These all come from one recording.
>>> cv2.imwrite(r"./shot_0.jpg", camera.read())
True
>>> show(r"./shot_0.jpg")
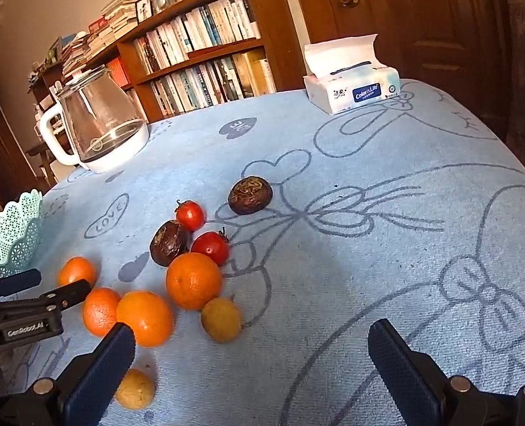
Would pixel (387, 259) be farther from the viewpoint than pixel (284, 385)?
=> Yes.
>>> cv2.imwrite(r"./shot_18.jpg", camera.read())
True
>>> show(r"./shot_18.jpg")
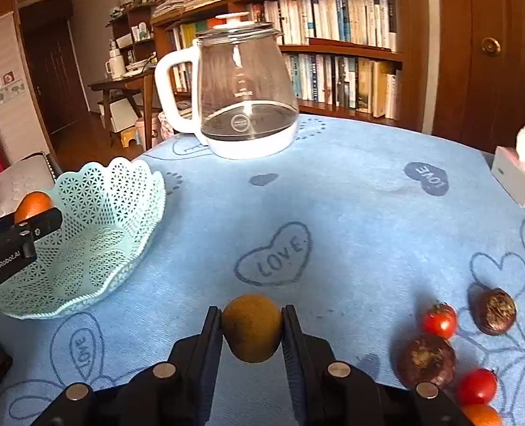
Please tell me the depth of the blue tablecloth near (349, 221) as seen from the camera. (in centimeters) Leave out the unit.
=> 28.2
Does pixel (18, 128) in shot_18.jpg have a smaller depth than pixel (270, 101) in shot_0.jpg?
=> No.
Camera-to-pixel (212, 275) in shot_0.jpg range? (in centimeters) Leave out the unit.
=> 18.6
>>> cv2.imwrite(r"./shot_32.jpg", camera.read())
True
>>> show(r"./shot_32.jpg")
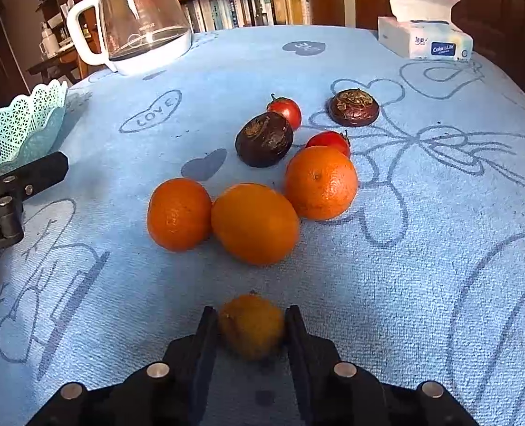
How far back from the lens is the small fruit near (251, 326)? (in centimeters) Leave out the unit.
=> 10.5
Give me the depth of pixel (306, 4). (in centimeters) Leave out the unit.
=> 85.6
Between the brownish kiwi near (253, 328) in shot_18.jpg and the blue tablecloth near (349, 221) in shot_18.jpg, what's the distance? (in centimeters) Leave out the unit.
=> 20.7
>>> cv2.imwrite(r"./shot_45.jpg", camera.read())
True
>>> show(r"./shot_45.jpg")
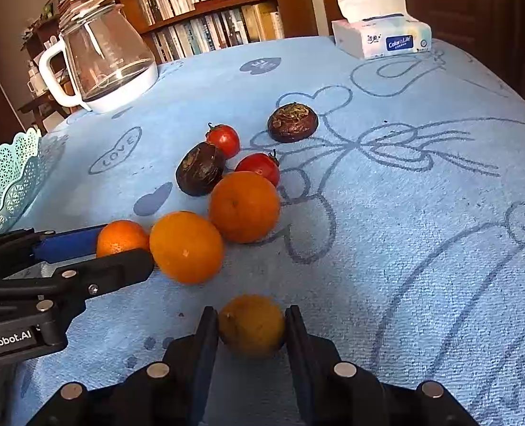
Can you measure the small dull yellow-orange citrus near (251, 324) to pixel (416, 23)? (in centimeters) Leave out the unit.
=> 44.5
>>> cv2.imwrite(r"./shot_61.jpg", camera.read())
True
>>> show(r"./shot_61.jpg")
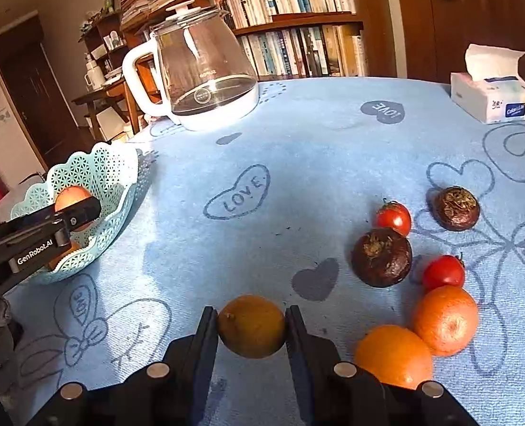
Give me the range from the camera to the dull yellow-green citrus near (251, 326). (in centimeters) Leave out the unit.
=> 10.3
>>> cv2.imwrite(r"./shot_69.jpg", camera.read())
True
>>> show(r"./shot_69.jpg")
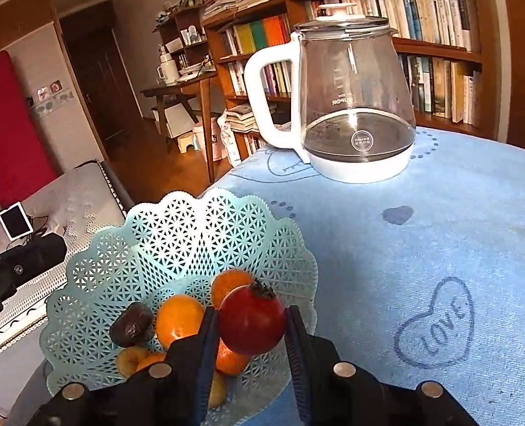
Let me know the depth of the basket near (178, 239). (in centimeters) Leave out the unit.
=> 26.6
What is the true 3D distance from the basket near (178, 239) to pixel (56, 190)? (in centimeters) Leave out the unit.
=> 209.3
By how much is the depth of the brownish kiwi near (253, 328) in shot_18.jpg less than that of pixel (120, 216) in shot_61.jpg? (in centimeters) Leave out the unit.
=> 14.7
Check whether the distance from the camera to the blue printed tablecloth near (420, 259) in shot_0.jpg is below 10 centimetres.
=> No.
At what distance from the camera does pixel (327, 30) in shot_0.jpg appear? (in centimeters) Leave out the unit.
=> 98.2
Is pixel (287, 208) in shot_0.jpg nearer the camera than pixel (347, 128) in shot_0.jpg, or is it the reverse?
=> pixel (287, 208) in shot_0.jpg
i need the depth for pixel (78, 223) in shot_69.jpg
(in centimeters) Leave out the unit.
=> 120.0
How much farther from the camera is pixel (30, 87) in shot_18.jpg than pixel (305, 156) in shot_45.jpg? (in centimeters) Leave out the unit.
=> 229.1
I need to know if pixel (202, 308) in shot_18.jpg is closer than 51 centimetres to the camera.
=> Yes.
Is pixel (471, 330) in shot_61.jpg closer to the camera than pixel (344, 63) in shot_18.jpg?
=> Yes.
